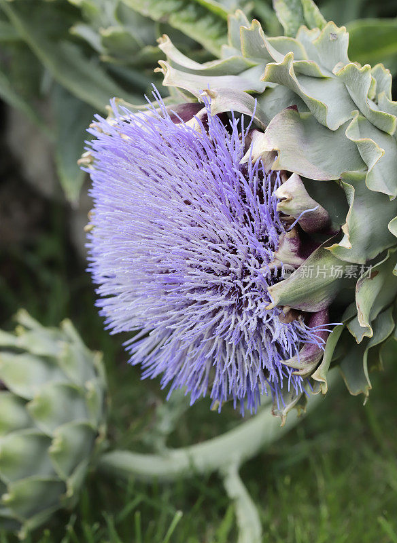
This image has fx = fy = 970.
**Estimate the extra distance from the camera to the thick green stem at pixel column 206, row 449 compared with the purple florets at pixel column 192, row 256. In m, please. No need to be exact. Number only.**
0.09

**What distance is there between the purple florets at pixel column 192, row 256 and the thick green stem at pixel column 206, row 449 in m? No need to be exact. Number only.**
0.12

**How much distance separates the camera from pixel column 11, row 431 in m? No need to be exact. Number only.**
0.38

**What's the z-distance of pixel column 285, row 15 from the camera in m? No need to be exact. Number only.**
0.37

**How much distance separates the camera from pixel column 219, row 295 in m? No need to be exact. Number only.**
0.33

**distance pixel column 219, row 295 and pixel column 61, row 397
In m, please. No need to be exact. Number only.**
0.09

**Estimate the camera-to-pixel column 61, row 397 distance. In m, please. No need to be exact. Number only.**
0.39

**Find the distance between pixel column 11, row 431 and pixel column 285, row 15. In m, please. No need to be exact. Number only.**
0.19

